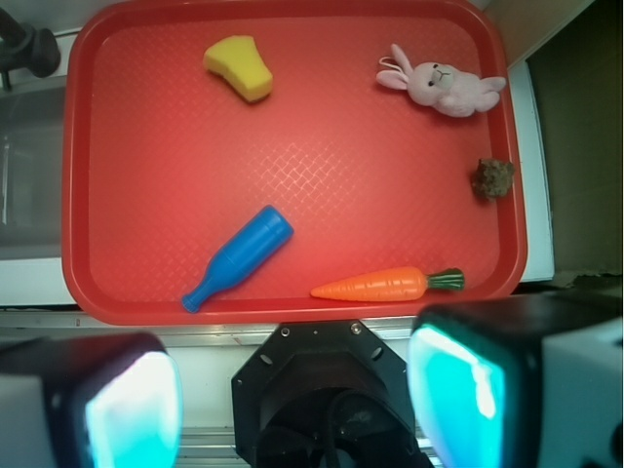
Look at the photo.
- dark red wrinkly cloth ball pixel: dark red wrinkly cloth ball not visible
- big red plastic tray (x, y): (147, 195)
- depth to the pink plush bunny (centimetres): 27.6
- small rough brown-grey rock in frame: yes
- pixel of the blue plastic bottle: (239, 255)
